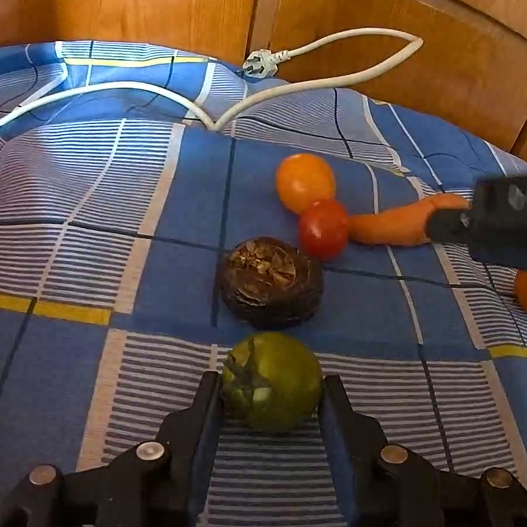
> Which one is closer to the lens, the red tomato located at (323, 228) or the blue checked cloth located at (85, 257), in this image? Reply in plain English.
That's the blue checked cloth.
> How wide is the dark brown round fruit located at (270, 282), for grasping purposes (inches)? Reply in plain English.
Around 1.7 in across.
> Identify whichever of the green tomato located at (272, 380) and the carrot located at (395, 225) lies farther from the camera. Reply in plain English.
The carrot is further.
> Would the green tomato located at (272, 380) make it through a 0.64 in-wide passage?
No.
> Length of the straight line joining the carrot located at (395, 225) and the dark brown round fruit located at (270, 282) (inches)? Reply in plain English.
approx 3.8 in
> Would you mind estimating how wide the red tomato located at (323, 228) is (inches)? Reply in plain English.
The red tomato located at (323, 228): about 0.9 in.
